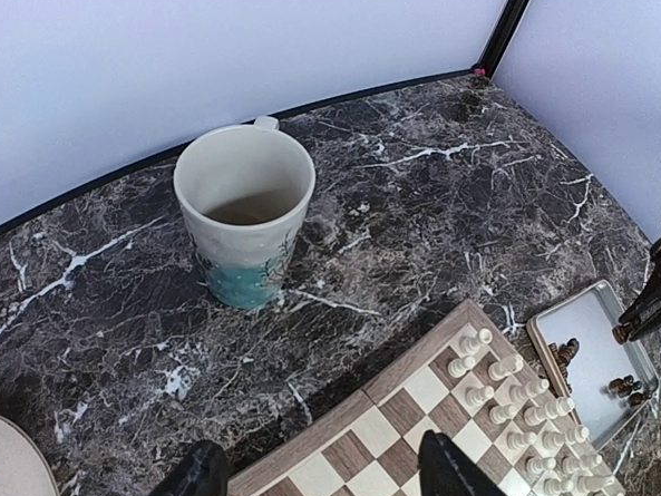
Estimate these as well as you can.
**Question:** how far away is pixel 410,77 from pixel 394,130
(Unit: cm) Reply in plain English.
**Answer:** Pixel 394,130 and pixel 410,77 are 19.6 centimeters apart.

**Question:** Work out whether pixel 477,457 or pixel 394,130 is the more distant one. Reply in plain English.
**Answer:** Depth comparison of pixel 477,457 and pixel 394,130: the farther is pixel 394,130.

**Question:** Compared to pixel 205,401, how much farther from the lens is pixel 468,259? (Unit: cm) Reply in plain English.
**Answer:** The front-to-back separation from pixel 205,401 back to pixel 468,259 is 12.6 centimeters.

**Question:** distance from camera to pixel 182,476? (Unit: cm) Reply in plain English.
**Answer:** Measured from the camera, pixel 182,476 is 7.0 centimeters away.

